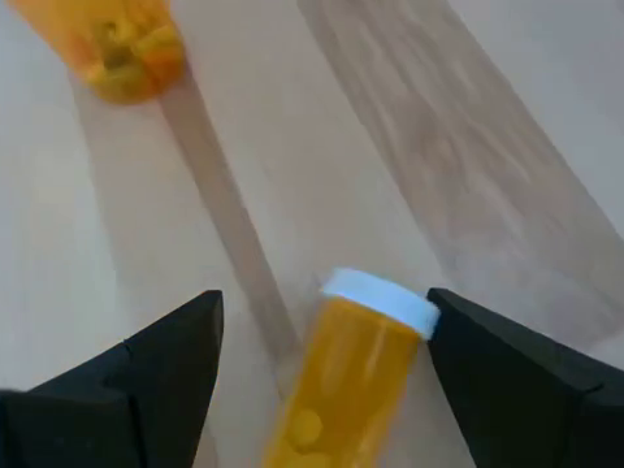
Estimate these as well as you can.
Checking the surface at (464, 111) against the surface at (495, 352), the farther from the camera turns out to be the surface at (464, 111).
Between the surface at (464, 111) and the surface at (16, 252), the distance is 14 centimeters.
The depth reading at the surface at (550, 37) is 13 centimeters.
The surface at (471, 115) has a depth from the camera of 12 centimeters.
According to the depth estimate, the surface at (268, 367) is 11 centimeters from the camera.
